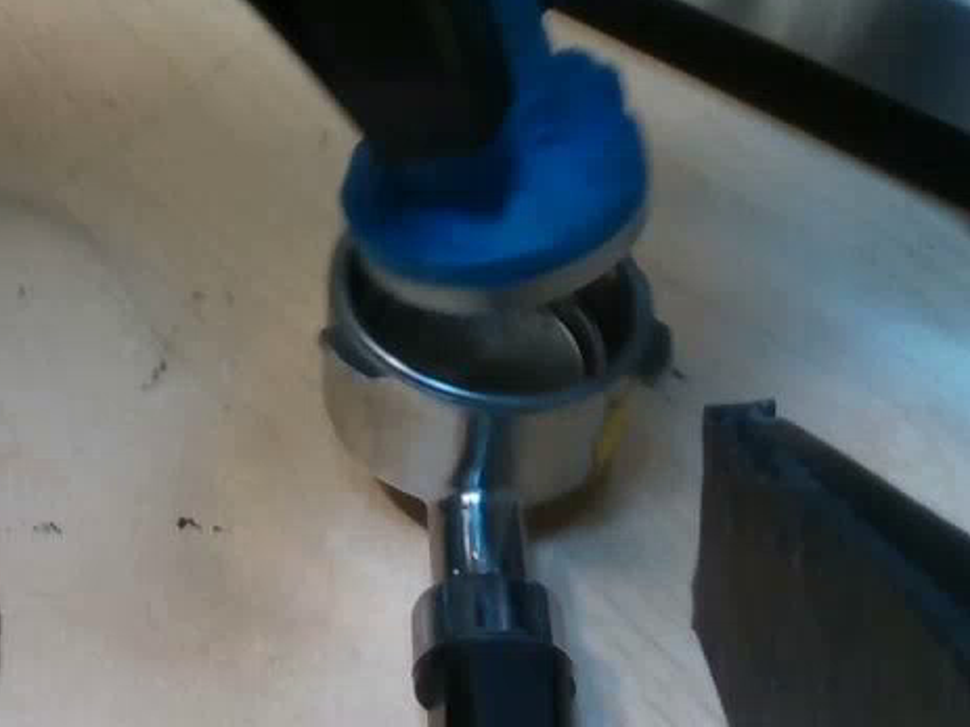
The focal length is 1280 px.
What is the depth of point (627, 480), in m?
0.249
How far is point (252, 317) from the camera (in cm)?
28.3
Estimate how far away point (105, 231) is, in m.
0.303
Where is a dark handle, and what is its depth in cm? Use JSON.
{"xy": [503, 679], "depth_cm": 19.9}
